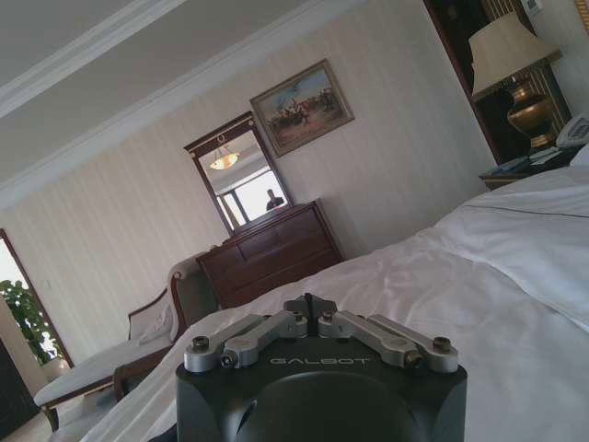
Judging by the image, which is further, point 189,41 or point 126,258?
point 126,258

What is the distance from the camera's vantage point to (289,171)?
11.083 feet

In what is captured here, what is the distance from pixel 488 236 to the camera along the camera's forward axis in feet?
2.694

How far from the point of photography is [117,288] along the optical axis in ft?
12.296

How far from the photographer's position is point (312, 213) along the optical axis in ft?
9.591

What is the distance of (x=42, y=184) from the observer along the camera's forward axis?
3.739 meters

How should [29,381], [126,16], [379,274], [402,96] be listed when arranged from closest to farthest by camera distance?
[379,274]
[126,16]
[402,96]
[29,381]

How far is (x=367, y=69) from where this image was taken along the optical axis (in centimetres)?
318.0

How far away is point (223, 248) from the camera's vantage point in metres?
3.067

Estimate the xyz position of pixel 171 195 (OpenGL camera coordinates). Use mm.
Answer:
(-1174, 276, -3558)

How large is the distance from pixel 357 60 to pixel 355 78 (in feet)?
0.521

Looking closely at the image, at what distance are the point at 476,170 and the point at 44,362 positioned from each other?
5405 millimetres

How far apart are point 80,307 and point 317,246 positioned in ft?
8.899

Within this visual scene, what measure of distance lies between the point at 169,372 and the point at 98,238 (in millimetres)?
3115

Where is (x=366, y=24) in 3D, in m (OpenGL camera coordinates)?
(0.669, 1.748, -3.138)

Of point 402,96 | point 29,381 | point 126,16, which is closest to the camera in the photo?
point 126,16

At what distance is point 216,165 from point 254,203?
50.9 cm

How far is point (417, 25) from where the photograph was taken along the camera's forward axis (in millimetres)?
3081

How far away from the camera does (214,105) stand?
3402 millimetres

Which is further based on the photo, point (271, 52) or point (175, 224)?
point (175, 224)

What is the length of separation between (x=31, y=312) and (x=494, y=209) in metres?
5.040

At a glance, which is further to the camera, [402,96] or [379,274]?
[402,96]

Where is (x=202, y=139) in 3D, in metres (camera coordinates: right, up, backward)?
(-0.831, 0.791, -3.382)
